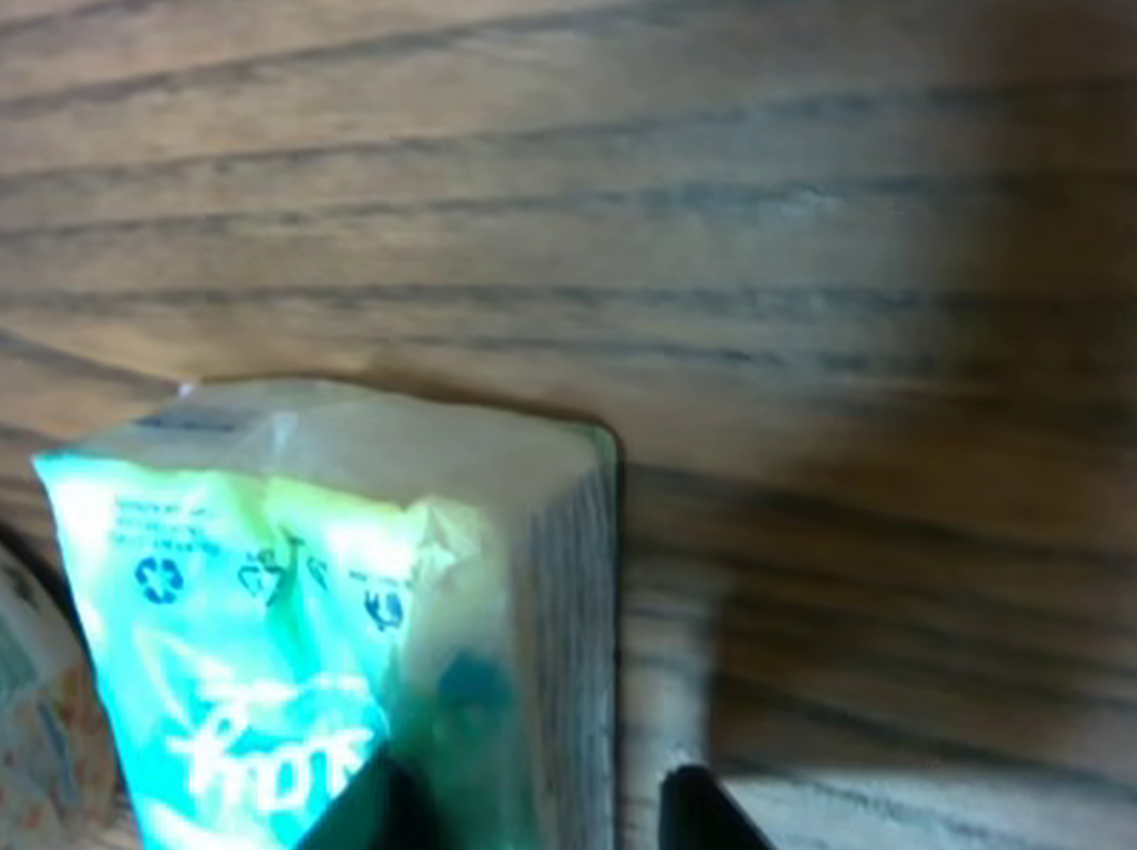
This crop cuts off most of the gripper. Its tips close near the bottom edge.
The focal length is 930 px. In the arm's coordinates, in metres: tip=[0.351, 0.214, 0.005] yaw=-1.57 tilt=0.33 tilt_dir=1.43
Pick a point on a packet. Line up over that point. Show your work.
Packet: pixel (339, 542)
Spot straight below the gripper: (562, 808)
Error right in the picture ≈ -0.019 m
Error up in the picture ≈ 0.030 m
Picture right, in the arm's axes = (cos(yaw), sin(yaw)) = (cos(-1.57), sin(-1.57)) = (0.001, -1.000)
Picture up, in the arm's axes = (-sin(yaw), cos(yaw)) = (1.000, 0.001)
Move = error right * picture right + error up * picture up = -0.019 * (0.001, -1.000) + 0.030 * (1.000, 0.001) = (0.030, 0.019) m
Goal = tip + move = (0.351, 0.214) + (0.030, 0.019) = (0.381, 0.233) m
Distance to move = sqrt(0.030^2 + 0.019^2) = 0.036 m
Lined up to begin with (within 0.02 m)? 0.036 >= 0.02, so no
